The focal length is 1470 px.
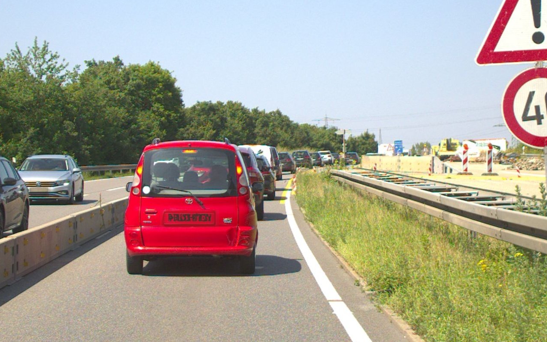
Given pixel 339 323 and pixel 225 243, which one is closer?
pixel 339 323

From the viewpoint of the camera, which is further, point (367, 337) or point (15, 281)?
point (15, 281)

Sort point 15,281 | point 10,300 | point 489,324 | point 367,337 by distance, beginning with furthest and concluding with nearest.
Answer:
point 15,281 → point 10,300 → point 367,337 → point 489,324

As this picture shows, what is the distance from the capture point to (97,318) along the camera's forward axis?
44.1 feet

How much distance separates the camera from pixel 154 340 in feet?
39.1

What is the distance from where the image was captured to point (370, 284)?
1671 cm

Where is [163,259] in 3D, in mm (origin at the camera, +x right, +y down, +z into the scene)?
(-1371, 1096, 18290)

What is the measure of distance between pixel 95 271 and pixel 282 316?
18.1 ft

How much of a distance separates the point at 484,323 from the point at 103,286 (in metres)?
7.52

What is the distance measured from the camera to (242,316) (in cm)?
1384

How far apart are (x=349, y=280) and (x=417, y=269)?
1.58 m

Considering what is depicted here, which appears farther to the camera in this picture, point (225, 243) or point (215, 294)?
point (225, 243)

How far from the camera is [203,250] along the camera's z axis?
17.7 meters

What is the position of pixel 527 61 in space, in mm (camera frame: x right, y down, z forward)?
(2266, -971, 13233)

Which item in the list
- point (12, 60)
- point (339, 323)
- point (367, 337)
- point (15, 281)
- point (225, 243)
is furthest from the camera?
point (12, 60)

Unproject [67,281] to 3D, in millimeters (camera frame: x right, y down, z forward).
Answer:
(-2426, 1296, 17347)

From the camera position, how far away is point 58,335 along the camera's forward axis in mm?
12280

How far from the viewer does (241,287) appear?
16788 mm

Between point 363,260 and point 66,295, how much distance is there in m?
4.39

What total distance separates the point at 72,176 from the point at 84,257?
23.1 m

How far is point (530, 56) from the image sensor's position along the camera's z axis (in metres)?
13.2

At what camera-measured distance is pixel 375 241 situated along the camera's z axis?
19356mm

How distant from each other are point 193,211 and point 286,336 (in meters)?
5.61
